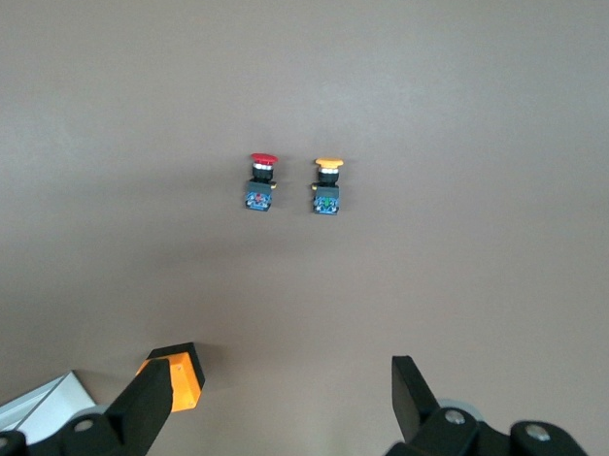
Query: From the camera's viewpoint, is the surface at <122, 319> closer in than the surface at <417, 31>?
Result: No.
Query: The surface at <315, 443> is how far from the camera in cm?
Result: Its depth is about 66.0 centimetres.
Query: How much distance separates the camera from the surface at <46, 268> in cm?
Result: Approximately 58.1 centimetres.
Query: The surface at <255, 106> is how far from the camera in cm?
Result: 52.8 centimetres from the camera.
